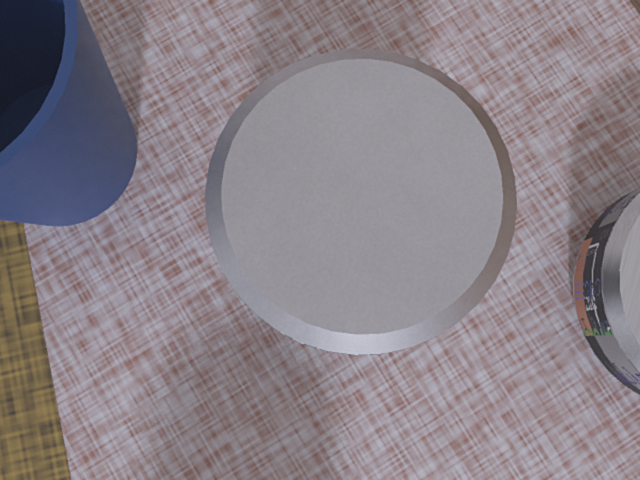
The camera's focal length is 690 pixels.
(1) Is the point at (131,101) nearer the camera than the can at (360,201), or is it the reverse?
Solution: can at (360,201)
(2) Which is nearer to us in this shot, the point at (161,212) or the point at (336,78)?
Solution: point at (336,78)
(3) distance from the can at (360,201) to the point at (298,193)? (Unit: millimetres) Number only.
Solution: 13
(4) Estimate how far from the lens the point at (164,22) is. (Unit: millimetres) Number only.
Solution: 277
(5) Of the point at (242,55) and the point at (298,193), which has the smaller depth?
Solution: point at (298,193)
